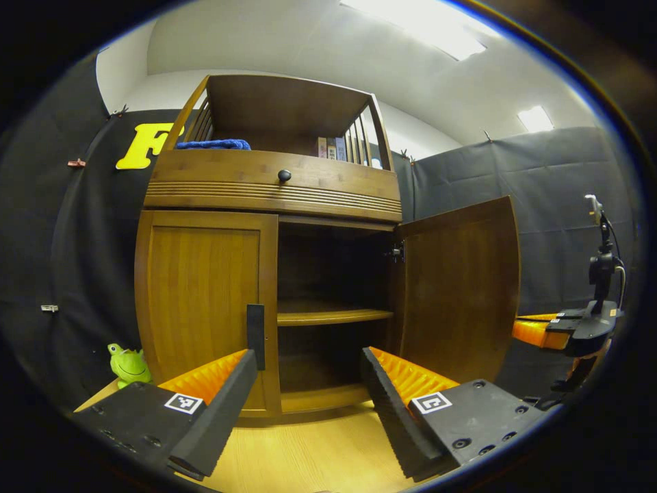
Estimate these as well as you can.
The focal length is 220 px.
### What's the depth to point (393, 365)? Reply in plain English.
From the viewpoint of this photo, point (393, 365) is 112 mm away.

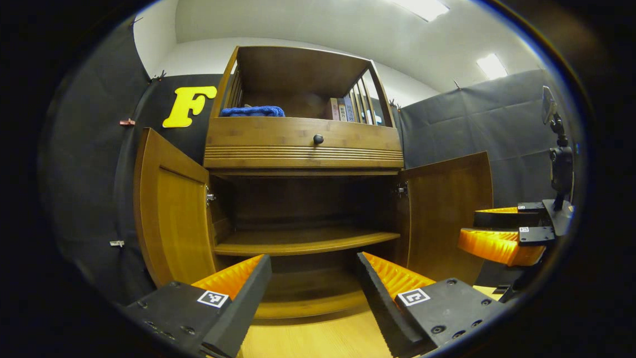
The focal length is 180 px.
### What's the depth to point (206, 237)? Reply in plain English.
From the viewpoint of this photo, point (206, 237) is 317 mm away.

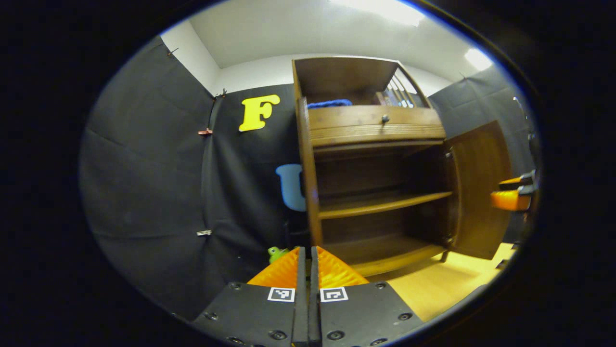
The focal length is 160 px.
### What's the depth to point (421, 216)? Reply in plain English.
From the viewpoint of this photo, point (421, 216) is 635 mm away.

